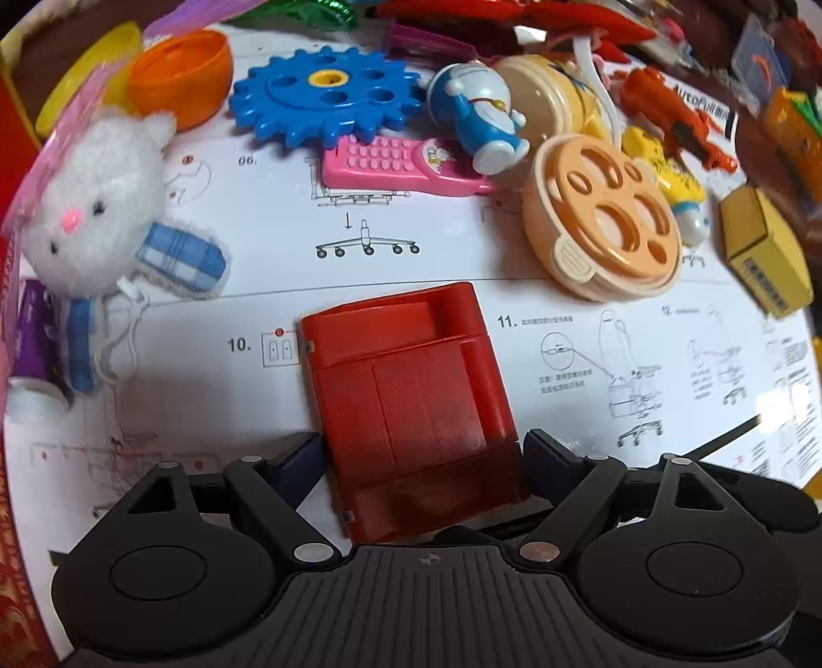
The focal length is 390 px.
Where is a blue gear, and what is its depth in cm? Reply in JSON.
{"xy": [278, 100], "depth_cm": 17.5}
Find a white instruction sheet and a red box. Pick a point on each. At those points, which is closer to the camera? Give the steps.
White instruction sheet: pixel (637, 381), depth ≈ 21.4 cm
Red box: pixel (417, 421), depth ≈ 14.6 cm
Depths: 14.6 < 21.4
Closer: red box
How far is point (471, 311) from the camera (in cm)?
16.1
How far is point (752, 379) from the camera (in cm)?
25.6
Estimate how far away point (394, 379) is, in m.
0.148
